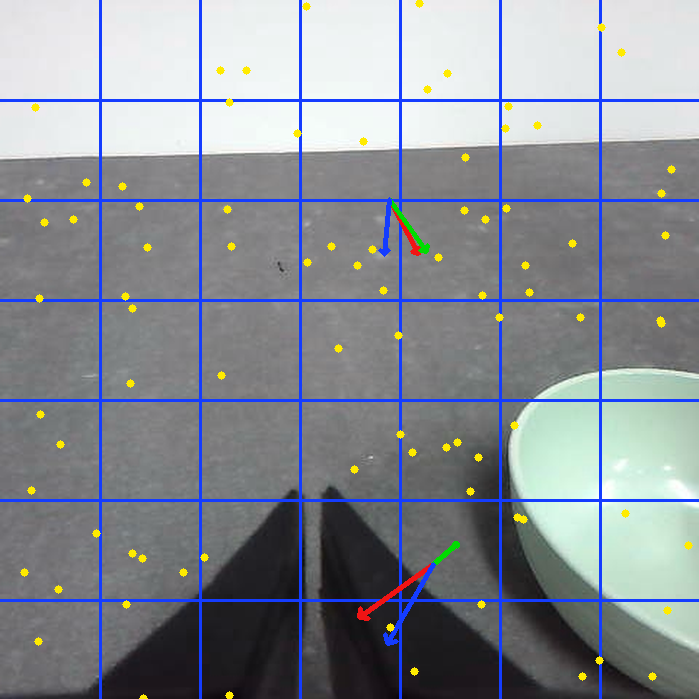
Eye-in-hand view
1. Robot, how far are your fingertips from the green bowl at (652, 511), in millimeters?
213 mm
